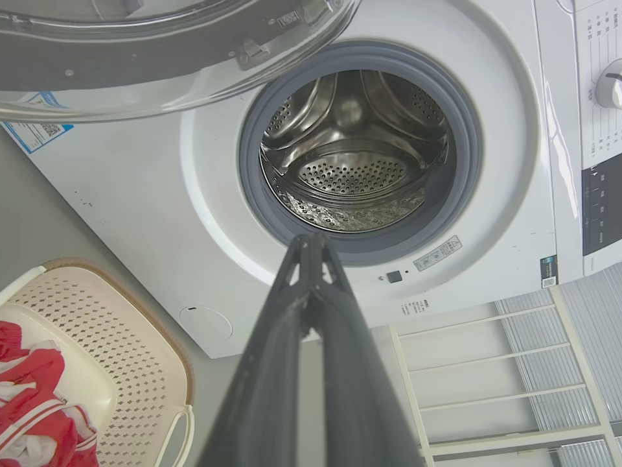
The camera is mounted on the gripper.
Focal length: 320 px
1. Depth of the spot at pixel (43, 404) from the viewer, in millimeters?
Around 370 mm.
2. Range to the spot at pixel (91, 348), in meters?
Around 0.493 m.
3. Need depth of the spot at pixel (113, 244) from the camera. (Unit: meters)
Around 0.572 m.
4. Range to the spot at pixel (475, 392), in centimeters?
Around 177.3 cm.
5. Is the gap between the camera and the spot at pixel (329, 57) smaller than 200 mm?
No.
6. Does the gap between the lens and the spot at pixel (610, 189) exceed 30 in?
No.
